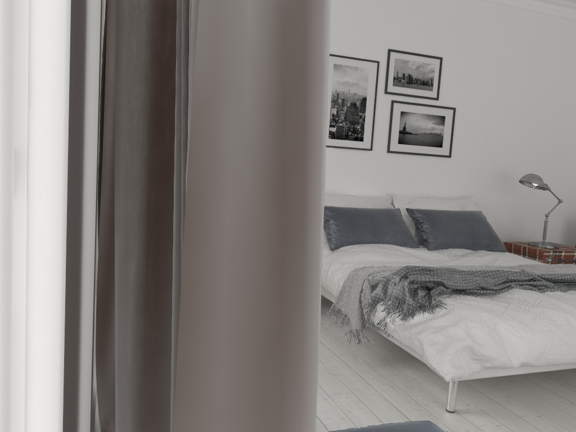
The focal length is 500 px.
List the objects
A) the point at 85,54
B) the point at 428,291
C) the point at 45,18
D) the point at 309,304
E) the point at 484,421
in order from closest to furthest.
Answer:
the point at 45,18, the point at 309,304, the point at 85,54, the point at 484,421, the point at 428,291

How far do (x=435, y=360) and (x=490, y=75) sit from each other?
12.1 feet

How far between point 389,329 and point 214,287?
260cm

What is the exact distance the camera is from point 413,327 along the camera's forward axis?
252 centimetres

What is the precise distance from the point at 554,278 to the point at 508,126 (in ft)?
8.20

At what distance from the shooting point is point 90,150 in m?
0.96

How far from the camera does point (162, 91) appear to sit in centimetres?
65

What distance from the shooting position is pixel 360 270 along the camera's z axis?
321cm

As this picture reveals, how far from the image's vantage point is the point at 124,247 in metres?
0.70

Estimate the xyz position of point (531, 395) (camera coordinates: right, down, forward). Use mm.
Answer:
(1353, 999, 2774)

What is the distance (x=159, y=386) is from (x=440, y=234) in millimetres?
3790

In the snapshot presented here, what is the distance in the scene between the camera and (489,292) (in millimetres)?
2911

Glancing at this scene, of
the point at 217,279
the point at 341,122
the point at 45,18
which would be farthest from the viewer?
the point at 341,122

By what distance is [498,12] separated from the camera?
4939 mm

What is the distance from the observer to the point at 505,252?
444 centimetres

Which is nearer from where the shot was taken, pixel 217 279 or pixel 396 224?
pixel 217 279

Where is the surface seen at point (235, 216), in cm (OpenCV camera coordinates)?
(-3, 0, 28)

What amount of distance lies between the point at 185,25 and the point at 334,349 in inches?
119

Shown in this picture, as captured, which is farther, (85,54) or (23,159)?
(85,54)

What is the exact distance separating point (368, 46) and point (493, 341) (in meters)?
3.02

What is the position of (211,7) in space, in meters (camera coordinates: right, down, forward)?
(-0.04, -0.10, 0.25)

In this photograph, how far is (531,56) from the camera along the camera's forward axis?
16.9 feet

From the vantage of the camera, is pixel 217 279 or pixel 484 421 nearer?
pixel 217 279
